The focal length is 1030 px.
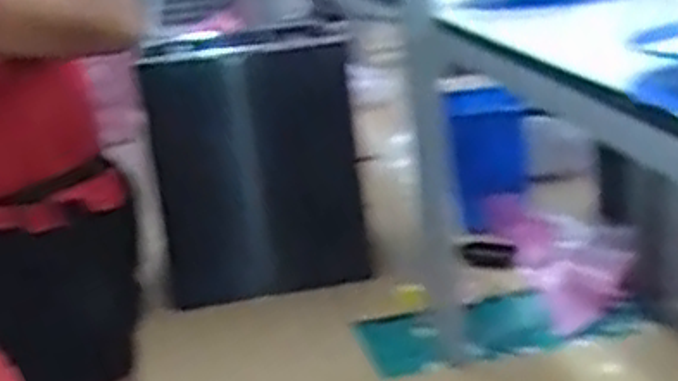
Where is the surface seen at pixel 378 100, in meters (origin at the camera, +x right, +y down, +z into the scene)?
(0.087, -0.197, 2.261)

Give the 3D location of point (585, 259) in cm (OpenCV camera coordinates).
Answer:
(37.8, 10.6, 156.0)

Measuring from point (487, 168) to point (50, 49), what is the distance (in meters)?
0.725

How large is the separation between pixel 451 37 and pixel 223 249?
0.559 metres

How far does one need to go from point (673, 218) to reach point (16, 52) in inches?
36.36

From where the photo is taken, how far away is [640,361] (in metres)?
1.312

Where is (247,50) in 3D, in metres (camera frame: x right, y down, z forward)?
(-0.140, -0.215, 1.597)

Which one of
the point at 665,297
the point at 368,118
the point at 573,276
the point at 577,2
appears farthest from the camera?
the point at 368,118

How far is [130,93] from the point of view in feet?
5.350

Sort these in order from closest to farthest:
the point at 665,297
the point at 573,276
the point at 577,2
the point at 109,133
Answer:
the point at 577,2 < the point at 665,297 < the point at 573,276 < the point at 109,133

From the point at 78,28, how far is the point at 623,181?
31.42 inches

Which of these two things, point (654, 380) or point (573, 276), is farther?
point (573, 276)

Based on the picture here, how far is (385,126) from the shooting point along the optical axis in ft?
7.511

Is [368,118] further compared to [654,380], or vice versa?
[368,118]

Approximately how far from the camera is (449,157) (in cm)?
160.2

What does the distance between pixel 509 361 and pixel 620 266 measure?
29.5 cm

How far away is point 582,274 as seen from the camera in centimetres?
152.8

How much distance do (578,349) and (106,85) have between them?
31.45 inches

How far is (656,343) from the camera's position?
4.395 feet

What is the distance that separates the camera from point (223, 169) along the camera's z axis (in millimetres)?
1600

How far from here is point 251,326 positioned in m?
1.586

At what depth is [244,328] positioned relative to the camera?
1.583m
